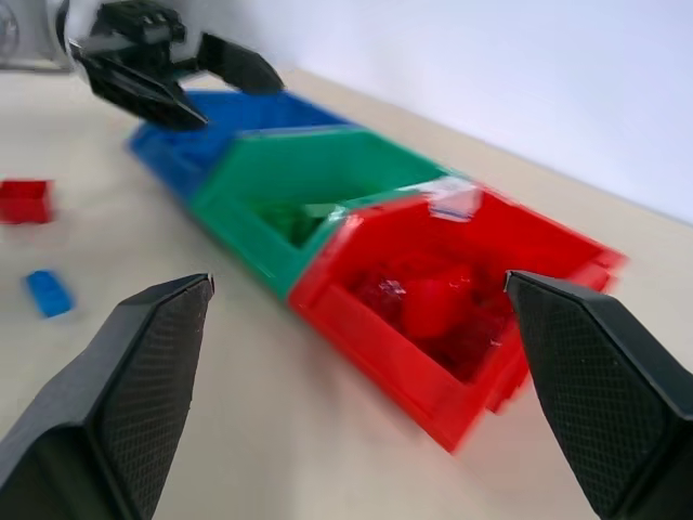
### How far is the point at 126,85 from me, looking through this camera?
I'd say 25.3cm.

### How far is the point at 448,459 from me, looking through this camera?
I'd say 20.6cm.

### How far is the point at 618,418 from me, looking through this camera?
I'd say 6.4cm.

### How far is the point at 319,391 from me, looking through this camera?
I'd say 22.9cm.

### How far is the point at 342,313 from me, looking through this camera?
I'd say 23.5cm.

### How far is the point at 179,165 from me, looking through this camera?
I'd say 32.7cm.

